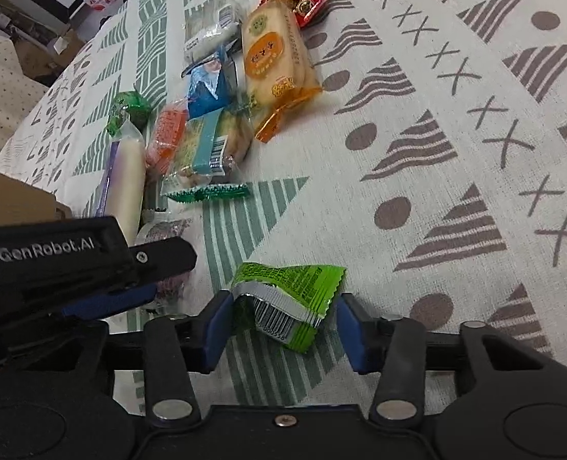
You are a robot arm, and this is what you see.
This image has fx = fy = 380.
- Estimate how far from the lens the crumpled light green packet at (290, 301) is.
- 143 millimeters
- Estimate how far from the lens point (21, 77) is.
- 777 millimeters
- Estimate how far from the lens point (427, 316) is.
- 135 millimeters
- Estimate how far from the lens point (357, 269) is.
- 156 millimeters
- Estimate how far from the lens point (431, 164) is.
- 153 millimeters
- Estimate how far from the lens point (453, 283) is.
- 133 millimeters
